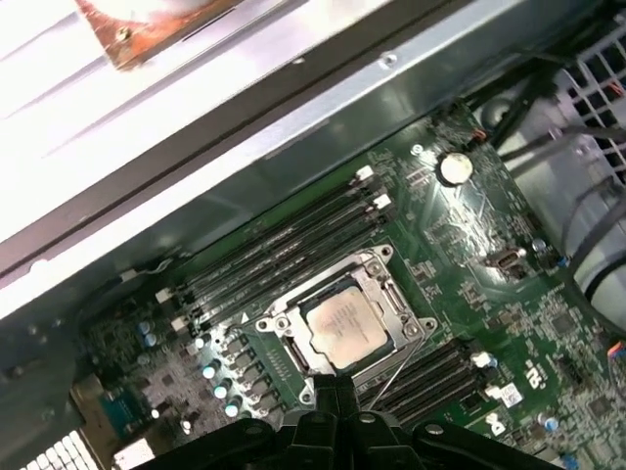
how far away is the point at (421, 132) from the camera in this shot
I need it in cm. 25.5 centimetres.
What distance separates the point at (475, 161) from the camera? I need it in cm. 25.4 centimetres.
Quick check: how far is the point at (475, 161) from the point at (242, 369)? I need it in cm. 20.6 centimetres.
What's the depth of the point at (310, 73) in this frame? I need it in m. 0.105 metres.
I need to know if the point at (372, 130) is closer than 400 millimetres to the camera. Yes.
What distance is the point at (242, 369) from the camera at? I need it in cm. 25.5 centimetres.
